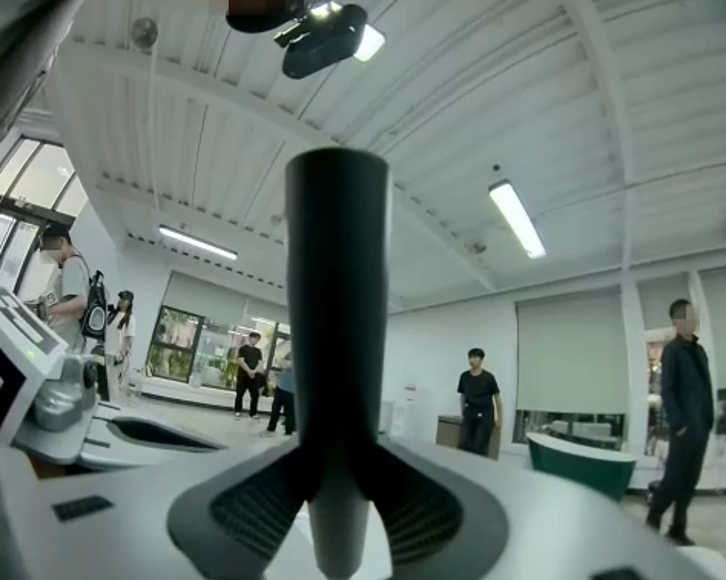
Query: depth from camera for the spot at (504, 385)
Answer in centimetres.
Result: 291
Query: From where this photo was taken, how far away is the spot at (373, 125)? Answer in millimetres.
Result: 1588
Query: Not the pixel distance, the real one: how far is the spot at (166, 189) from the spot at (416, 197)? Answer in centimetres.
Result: 293
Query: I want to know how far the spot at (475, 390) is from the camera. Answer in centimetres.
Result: 250
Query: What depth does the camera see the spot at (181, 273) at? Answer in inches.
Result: 155
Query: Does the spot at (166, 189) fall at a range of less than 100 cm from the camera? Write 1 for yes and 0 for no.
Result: 0
